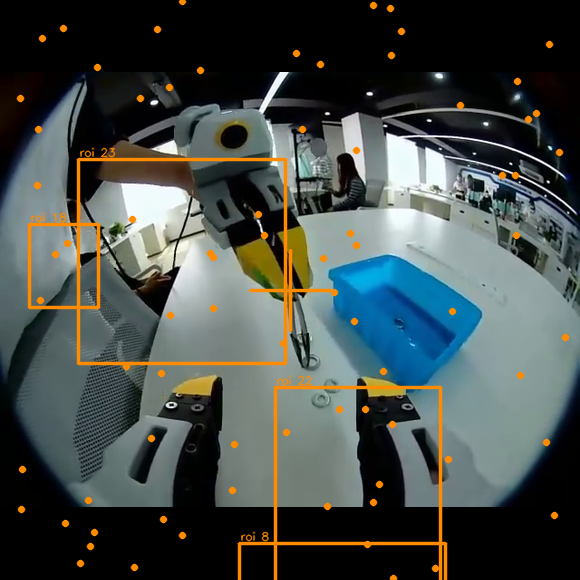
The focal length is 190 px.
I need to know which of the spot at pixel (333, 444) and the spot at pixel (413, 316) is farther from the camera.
The spot at pixel (413, 316)
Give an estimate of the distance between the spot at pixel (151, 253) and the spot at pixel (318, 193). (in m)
About 3.473 meters
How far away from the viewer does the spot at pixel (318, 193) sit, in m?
About 2.103 meters
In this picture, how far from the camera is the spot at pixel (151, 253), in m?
About 3.201 meters
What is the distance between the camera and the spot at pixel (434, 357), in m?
About 0.156 meters
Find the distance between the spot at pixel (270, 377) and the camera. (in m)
About 0.174 meters
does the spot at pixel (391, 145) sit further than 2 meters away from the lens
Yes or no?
Yes
